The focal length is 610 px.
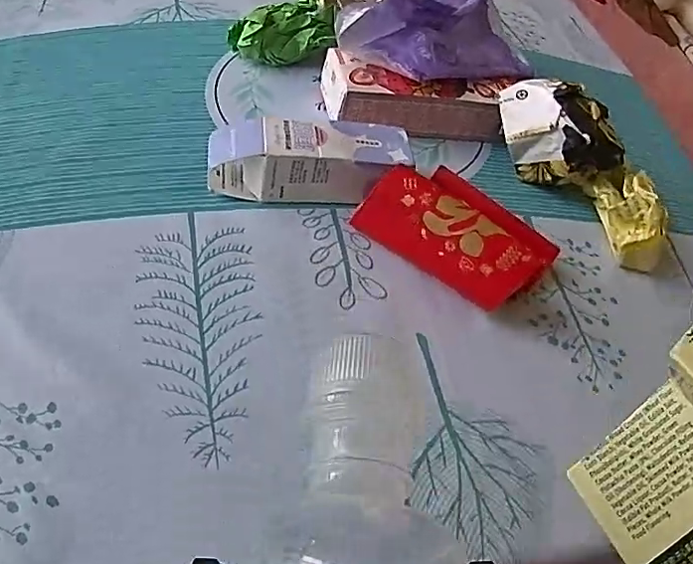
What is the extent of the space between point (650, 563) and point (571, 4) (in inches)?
28.85

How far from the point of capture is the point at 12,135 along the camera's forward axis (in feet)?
1.203

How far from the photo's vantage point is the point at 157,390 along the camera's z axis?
0.273 metres

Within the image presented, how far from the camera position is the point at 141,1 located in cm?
50.0

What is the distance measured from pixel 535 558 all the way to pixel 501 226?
6.85 inches

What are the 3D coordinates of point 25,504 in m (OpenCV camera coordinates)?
(-0.141, 0.090, 0.227)

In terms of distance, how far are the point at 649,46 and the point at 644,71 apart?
150 millimetres

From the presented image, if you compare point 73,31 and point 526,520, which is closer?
point 526,520

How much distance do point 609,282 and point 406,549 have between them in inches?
12.86

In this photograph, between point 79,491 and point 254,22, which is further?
point 254,22

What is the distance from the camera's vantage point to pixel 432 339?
32.1 cm

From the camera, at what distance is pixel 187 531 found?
23.5 cm

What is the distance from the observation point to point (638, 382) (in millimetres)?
335

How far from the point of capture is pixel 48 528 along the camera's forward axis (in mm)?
222

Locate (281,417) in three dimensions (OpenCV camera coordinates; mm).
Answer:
(-30, 62, 277)

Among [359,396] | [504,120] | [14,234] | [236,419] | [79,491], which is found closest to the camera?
[359,396]

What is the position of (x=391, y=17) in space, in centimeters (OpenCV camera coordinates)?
(3.0, -18.5, 39.3)

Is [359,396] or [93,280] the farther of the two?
[93,280]

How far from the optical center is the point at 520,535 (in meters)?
0.261

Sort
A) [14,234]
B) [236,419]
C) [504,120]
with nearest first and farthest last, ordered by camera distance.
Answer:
[236,419]
[14,234]
[504,120]

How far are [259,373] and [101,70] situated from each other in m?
0.290

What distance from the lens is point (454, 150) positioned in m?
0.431

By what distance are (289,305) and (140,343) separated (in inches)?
3.11
